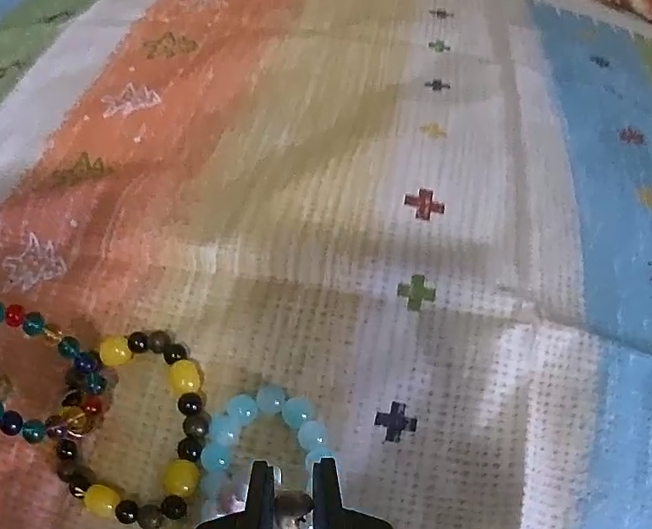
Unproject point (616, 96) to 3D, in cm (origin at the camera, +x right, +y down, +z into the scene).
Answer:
(22.3, -14.0, 34.6)

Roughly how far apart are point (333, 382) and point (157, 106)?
0.691 ft

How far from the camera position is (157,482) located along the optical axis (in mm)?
176

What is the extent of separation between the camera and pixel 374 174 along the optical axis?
0.266 m

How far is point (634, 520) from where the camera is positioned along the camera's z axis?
0.166 m

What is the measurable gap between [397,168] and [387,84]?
83 mm

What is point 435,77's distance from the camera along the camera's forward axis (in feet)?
1.081

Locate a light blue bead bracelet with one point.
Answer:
[269, 421]

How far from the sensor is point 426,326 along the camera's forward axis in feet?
0.700

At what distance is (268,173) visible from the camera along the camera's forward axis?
10.51 inches

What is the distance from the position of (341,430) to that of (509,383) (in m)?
0.071

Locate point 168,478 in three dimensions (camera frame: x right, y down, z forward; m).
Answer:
(-0.058, 0.078, 0.174)

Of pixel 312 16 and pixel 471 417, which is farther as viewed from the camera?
pixel 312 16

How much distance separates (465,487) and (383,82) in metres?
0.248

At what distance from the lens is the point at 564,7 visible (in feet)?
1.459

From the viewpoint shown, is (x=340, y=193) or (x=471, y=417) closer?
(x=471, y=417)

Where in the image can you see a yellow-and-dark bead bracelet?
(168, 429)

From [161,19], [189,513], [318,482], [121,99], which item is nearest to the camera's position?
[318,482]

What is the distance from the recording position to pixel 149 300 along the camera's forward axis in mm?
224
